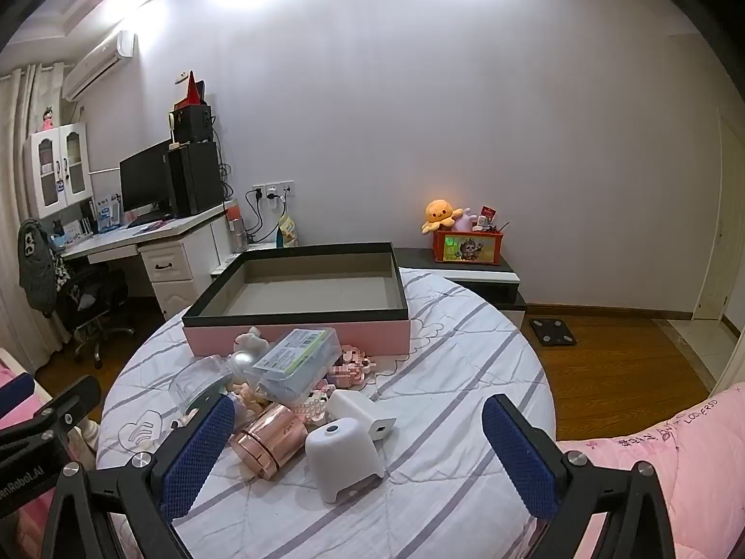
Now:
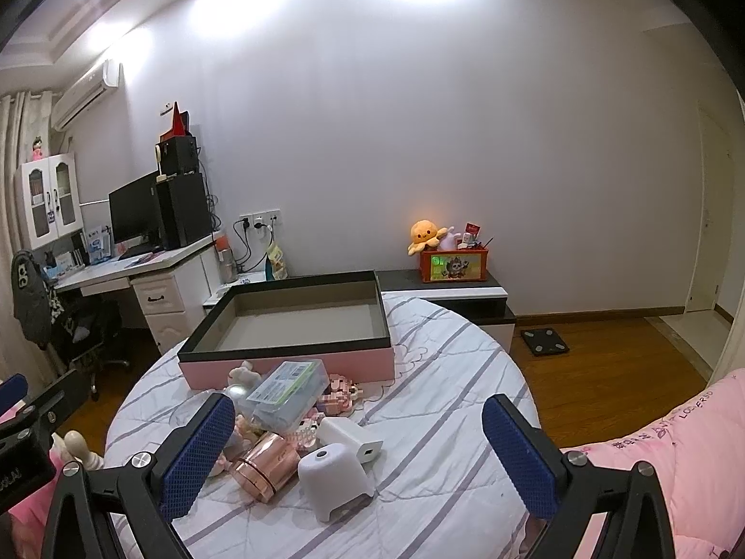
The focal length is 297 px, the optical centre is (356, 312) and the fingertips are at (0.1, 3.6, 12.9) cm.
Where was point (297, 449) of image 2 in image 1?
[305, 423]
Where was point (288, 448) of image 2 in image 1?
[295, 421]
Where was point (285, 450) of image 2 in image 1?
[291, 423]
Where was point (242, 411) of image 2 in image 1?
[247, 379]
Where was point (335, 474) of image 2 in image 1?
[344, 452]
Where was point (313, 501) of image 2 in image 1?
[319, 480]
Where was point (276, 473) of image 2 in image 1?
[280, 448]
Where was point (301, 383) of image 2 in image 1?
[312, 352]
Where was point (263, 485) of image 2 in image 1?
[266, 461]
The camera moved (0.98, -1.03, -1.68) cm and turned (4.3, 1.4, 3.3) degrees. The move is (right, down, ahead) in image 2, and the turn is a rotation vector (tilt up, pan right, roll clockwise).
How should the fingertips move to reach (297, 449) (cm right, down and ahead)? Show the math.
Same point in image 1: (305, 423)
Lens distortion: small
Corrected for the turn = (305, 423) rotated by (-4.3, -1.4, -3.3) degrees = (303, 453)
Parallax in x = 303 - 297 = 6 px, too small to triangulate
Depth by eye: about 25.8 cm
Right of the camera: about -5.7 cm
Down from the camera: about 13.1 cm
From the fingertips = (right, down, depth) - fingertips = (-5.7, 13.1, 25.8) - (0.1, 3.6, 12.9) = (-5.8, 9.5, 12.9) cm
Would the fingertips close on that exact spot? no
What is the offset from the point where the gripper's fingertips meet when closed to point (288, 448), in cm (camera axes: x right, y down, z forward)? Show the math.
Same point in image 1: (295, 421)
Lens distortion: small
Corrected for the turn = (295, 421) rotated by (-4.3, -1.4, -3.3) degrees = (293, 451)
Parallax in x = 293 - 288 = 5 px, too small to triangulate
Depth by eye: about 23.3 cm
Right of the camera: about -5.9 cm
Down from the camera: about 11.8 cm
From the fingertips = (right, down, depth) - fingertips = (-5.9, 11.8, 23.3) - (0.1, 3.6, 12.9) = (-6.0, 8.2, 10.4) cm
Would the fingertips close on that exact spot? no
